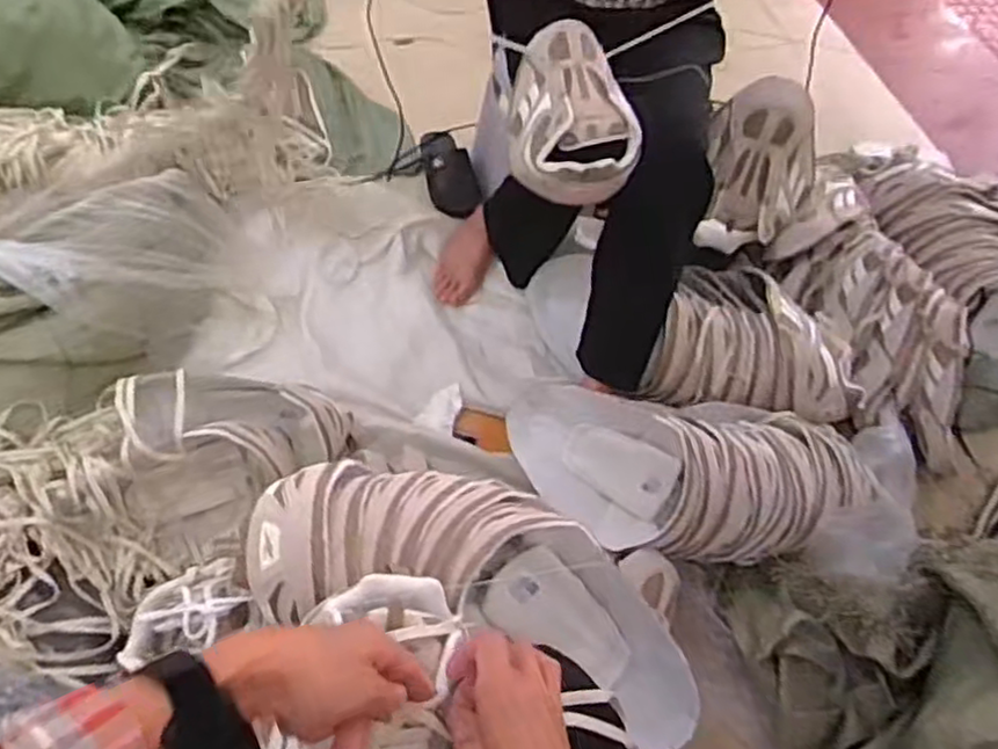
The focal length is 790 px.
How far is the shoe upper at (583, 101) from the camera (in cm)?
105.6
